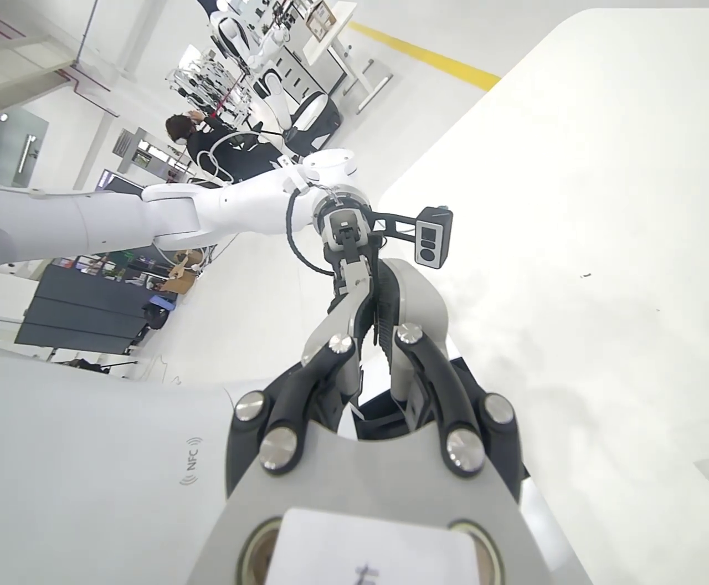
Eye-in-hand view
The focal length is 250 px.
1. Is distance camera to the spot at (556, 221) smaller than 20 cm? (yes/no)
no
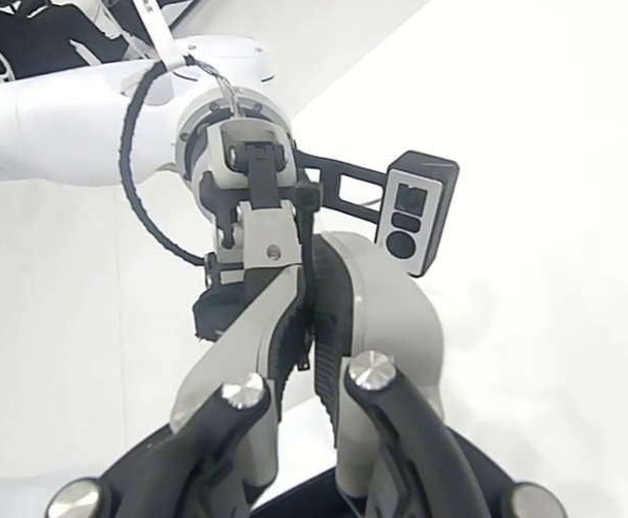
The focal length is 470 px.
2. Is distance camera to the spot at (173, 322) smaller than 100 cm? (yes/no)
no
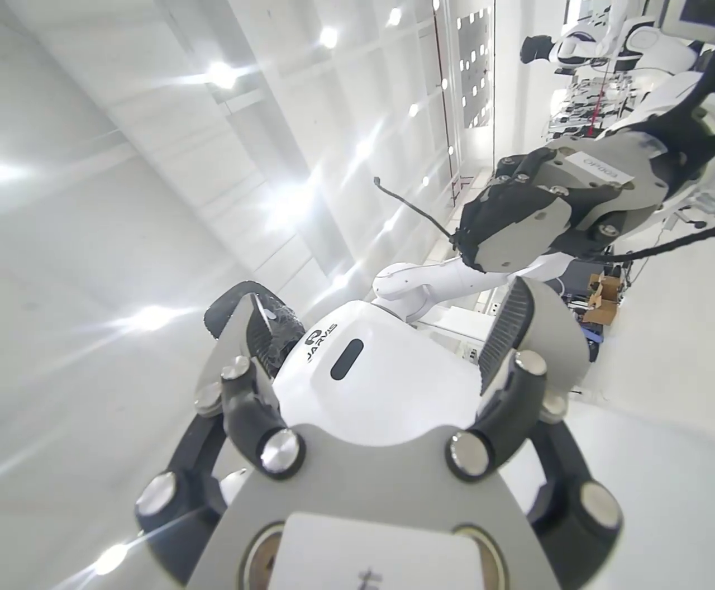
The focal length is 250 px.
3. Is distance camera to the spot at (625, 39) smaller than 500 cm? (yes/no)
yes
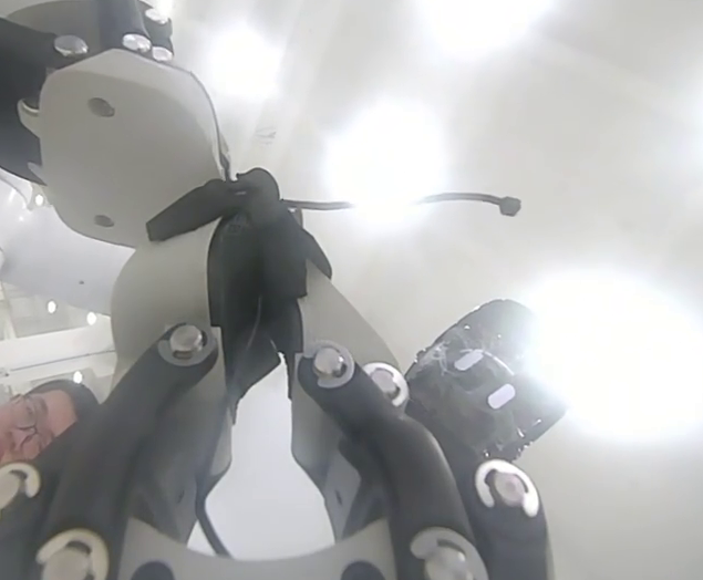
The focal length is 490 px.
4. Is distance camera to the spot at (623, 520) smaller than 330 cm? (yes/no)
no
